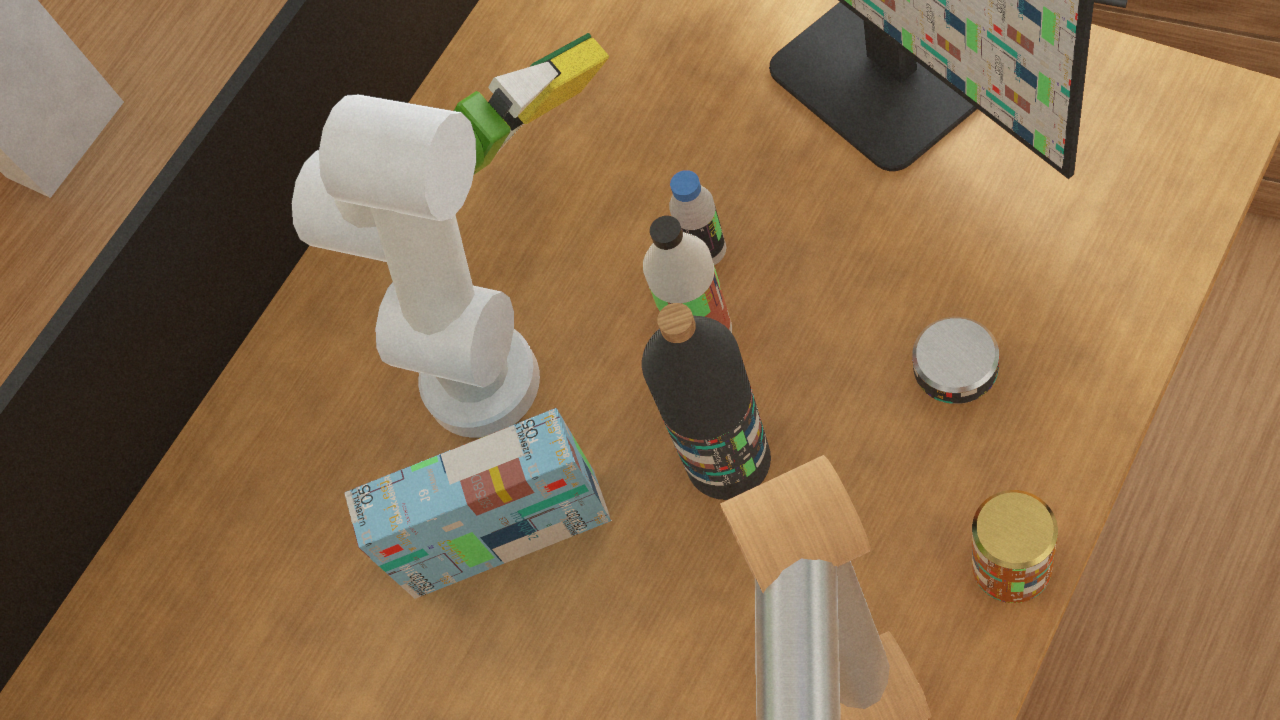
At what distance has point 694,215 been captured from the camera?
1.53 metres

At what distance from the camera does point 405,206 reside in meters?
1.30

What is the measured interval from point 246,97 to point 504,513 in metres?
0.52

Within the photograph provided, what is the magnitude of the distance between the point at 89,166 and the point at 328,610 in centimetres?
170.3

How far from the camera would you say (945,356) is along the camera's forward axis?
58.17 inches

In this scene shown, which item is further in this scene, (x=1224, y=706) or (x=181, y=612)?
(x=1224, y=706)

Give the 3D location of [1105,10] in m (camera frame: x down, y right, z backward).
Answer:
(-0.492, 0.655, -2.086)

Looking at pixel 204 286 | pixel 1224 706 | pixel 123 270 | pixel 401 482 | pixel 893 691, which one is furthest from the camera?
pixel 1224 706

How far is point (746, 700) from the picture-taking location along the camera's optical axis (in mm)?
1401

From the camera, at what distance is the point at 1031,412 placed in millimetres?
1471

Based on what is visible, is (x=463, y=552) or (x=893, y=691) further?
(x=463, y=552)

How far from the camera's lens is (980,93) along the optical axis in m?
1.50

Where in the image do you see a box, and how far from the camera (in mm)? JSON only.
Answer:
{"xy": [478, 505], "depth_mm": 1379}

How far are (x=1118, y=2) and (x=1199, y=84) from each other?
45.6cm

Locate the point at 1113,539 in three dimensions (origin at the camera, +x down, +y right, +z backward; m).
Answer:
(0.266, 0.700, -2.193)

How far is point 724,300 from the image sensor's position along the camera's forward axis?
1.53 m

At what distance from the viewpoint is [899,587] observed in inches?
55.89

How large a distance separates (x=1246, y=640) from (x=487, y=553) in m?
1.20

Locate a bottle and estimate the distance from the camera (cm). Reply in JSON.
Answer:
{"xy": [697, 212], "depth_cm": 152.8}
